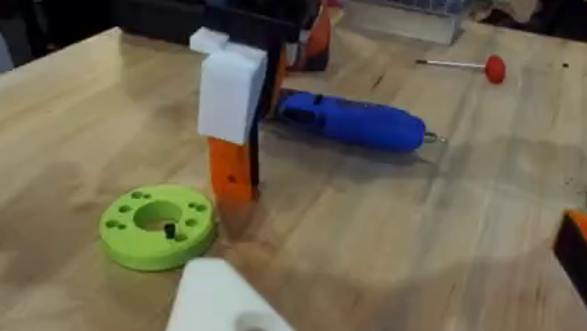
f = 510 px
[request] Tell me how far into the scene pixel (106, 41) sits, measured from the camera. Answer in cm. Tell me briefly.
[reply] That's 76.6 cm.
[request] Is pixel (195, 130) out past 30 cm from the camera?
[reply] yep
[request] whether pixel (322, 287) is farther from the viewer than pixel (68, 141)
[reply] nope
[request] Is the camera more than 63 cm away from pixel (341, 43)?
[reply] yep
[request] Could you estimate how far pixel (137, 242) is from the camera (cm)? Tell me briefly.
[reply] That's 38.2 cm.
